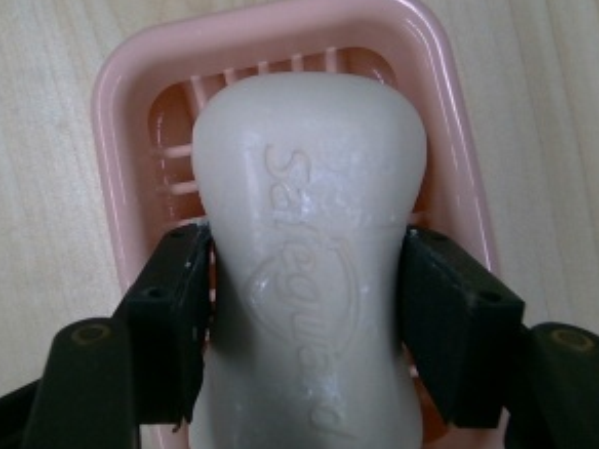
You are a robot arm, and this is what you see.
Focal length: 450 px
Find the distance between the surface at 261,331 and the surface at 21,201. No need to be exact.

distance from the surface at 261,331 to the surface at 21,201 is roughly 10 cm

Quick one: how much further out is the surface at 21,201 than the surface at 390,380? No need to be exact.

In this image, the surface at 21,201 is behind the surface at 390,380 by roughly 5 cm.

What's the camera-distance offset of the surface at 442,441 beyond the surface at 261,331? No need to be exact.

Seen from the camera, the surface at 442,441 lies further off than the surface at 261,331 by about 2 cm.

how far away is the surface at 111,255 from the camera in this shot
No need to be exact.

Along the camera's viewing axis, the surface at 111,255 is 13 cm out.

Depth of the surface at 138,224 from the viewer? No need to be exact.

The surface at 138,224 has a depth from the camera of 10 cm.

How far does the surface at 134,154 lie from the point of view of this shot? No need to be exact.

The camera is separated from the surface at 134,154 by 10 cm.

